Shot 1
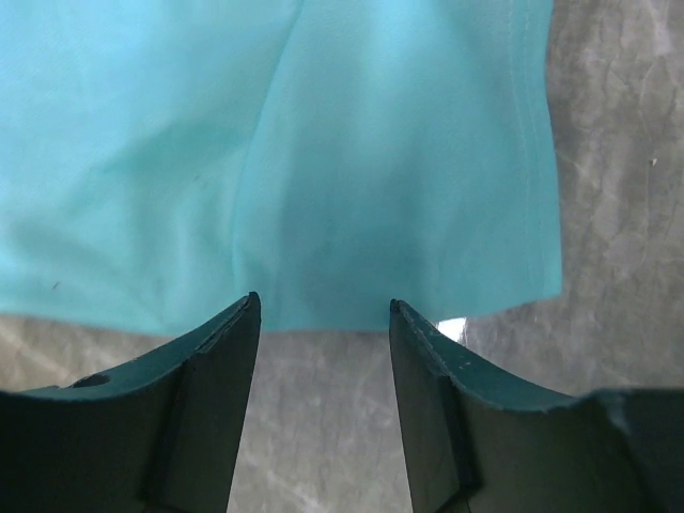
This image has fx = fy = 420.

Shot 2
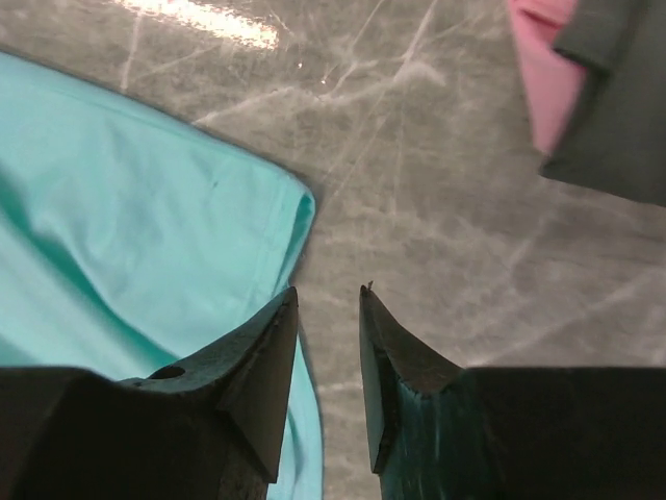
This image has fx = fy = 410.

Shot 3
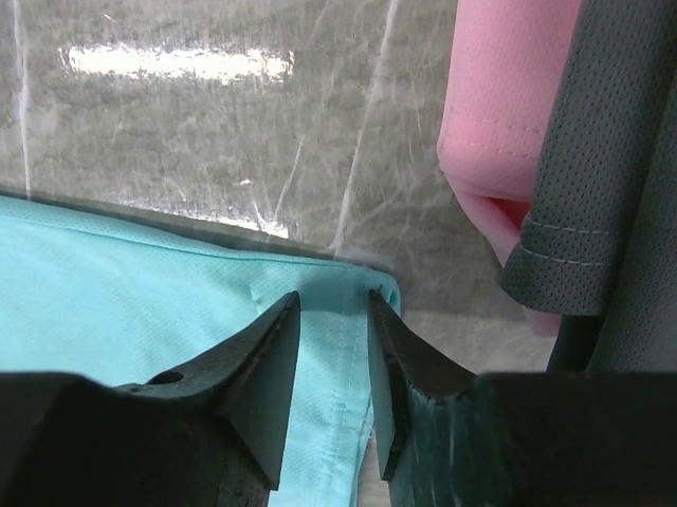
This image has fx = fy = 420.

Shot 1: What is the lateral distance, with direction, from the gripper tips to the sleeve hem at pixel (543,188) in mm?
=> right: 85 mm
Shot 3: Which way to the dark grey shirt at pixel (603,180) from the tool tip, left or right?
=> right
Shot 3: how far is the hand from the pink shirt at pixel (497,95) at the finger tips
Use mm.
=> 86 mm
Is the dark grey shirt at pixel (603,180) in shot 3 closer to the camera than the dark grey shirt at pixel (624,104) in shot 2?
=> yes
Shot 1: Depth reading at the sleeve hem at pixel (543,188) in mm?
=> 162 mm
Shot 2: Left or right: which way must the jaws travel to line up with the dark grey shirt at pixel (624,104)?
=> right
